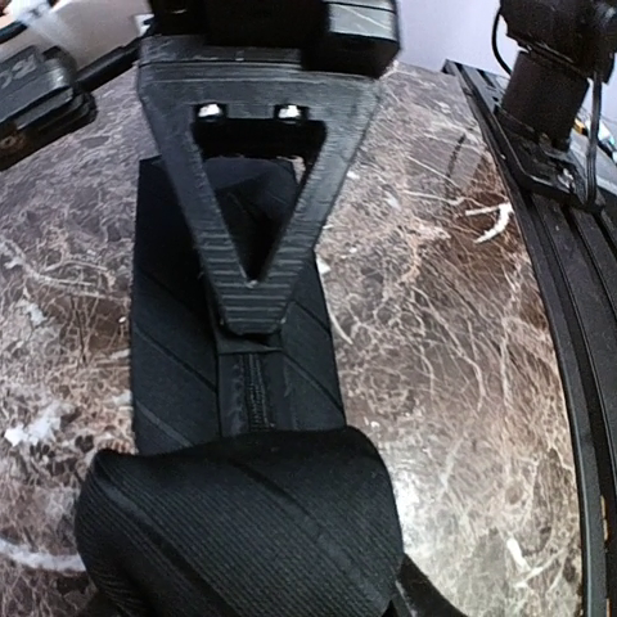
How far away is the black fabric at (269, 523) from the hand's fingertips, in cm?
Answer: 4.0 centimeters in a straight line.
